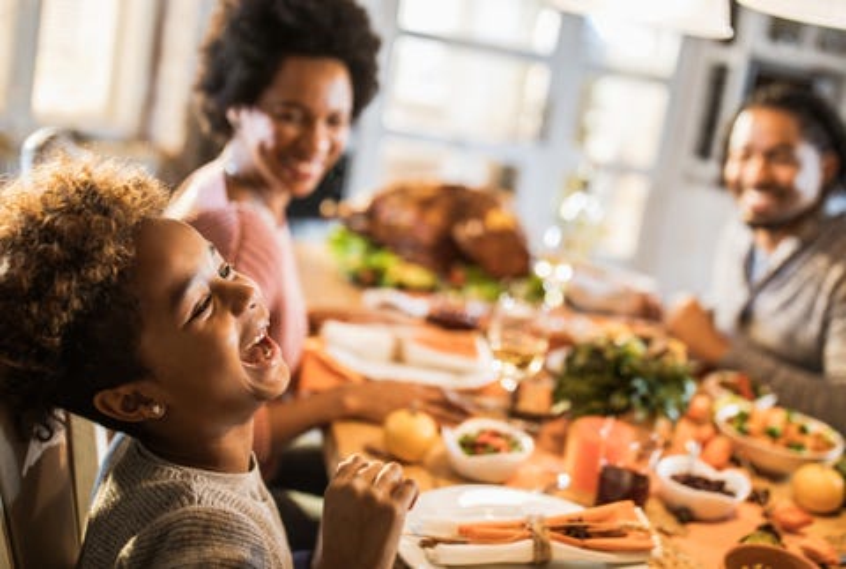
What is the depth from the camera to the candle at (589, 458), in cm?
151.2
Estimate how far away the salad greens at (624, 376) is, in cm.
165.1
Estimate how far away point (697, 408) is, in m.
1.899
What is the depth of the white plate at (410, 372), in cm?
193.1
